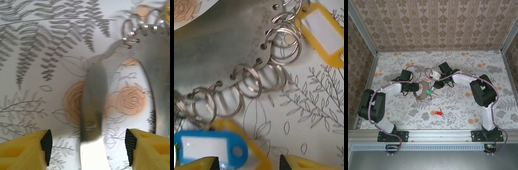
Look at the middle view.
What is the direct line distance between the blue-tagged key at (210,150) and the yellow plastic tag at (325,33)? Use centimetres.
10.3 centimeters.
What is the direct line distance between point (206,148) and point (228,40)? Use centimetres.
7.0 centimeters.
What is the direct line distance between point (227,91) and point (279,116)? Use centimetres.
3.6 centimeters.
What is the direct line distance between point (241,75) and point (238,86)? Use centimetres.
0.7 centimeters.
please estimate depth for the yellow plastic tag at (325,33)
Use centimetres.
13.9 centimeters.
